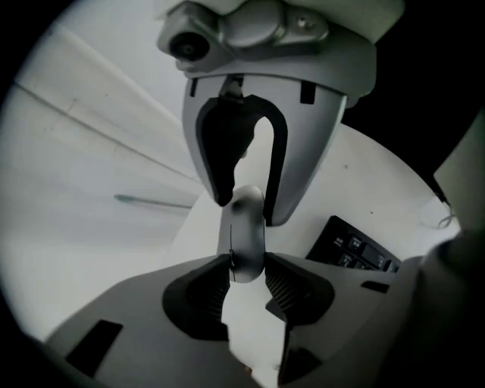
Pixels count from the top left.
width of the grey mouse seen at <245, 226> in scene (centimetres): 4.5
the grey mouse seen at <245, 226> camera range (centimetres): 10.7
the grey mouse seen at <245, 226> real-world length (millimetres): 98
